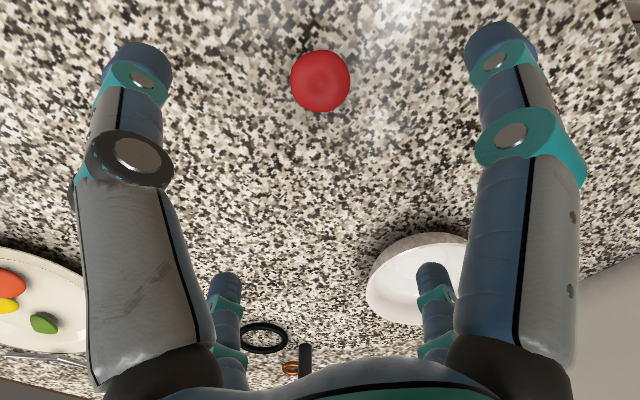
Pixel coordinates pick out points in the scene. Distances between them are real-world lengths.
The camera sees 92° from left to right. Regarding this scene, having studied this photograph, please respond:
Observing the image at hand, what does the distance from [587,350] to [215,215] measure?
1.694ft

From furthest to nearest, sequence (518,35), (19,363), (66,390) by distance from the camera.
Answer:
(66,390) → (19,363) → (518,35)

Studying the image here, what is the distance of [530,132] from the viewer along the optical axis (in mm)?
57

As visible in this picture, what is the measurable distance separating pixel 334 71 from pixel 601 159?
12.15 inches

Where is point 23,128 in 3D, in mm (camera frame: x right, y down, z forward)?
(-288, -69, 301)

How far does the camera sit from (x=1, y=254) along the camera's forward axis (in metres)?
0.38

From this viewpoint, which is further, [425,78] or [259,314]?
[259,314]

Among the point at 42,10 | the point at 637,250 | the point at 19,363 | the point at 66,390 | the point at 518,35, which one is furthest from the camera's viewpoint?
the point at 66,390

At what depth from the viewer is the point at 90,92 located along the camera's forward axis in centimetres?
28.1

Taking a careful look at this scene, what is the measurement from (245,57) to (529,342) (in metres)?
0.28

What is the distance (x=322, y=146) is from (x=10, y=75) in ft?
0.93

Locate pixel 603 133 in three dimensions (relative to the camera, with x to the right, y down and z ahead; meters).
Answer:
(0.290, -0.068, 0.317)

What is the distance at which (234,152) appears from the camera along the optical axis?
0.32 meters

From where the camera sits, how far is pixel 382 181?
347mm

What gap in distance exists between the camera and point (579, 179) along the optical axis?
58 millimetres

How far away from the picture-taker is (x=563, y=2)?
24.7cm

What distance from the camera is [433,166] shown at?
336 millimetres

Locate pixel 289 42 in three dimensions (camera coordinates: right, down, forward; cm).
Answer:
(-2.6, -13.2, 26.0)

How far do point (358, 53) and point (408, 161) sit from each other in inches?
4.87

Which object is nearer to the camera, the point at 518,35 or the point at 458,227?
the point at 518,35

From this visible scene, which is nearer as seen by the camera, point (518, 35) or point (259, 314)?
point (518, 35)

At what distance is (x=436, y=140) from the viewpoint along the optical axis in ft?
1.04

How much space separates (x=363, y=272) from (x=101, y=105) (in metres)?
0.41
